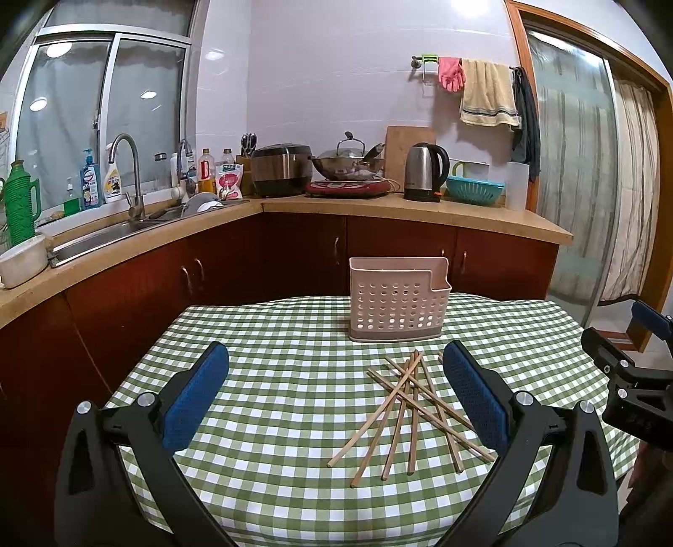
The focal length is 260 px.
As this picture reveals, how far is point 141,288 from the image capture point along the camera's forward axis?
0.533 m

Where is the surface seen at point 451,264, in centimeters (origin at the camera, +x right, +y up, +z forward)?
(36.8, 2.3, 78.1)

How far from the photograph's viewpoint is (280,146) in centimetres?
100.3

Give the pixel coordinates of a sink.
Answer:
[105, 236]

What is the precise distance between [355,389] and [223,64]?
1833 millimetres

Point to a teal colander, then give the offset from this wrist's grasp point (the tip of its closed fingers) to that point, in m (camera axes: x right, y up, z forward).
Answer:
[475,189], offset (0.557, 0.366, 0.771)

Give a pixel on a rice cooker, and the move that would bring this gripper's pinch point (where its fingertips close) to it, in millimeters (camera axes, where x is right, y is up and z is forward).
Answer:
[281, 168], offset (-237, 478, 904)

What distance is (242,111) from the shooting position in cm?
141.7

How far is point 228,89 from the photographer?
124.4 cm

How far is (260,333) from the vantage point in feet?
1.631

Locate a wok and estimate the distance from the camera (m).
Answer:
[349,162], 0.959 m

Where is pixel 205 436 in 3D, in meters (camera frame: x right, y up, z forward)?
(-0.174, -0.219, 0.260)

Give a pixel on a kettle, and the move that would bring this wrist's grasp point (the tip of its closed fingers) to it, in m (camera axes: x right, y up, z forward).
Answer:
(425, 170), offset (0.336, 0.420, 0.759)

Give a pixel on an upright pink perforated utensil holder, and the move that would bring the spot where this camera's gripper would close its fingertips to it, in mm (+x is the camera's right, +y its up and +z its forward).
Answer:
[397,299], offset (104, -12, 304)

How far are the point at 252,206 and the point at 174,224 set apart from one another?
33.9 centimetres

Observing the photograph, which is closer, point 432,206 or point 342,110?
point 432,206

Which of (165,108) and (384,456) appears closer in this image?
(384,456)

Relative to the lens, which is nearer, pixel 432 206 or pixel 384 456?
pixel 384 456

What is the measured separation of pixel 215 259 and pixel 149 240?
0.269 metres

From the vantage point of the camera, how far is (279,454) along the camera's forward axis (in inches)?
9.97

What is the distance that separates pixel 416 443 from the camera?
0.258 meters

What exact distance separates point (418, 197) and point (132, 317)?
1024 mm

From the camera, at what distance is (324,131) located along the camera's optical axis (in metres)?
1.322
